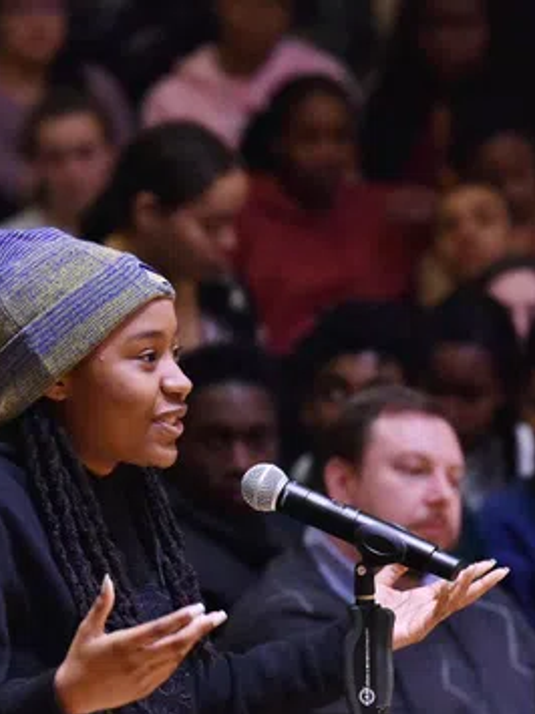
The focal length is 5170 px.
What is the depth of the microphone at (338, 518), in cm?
536.3
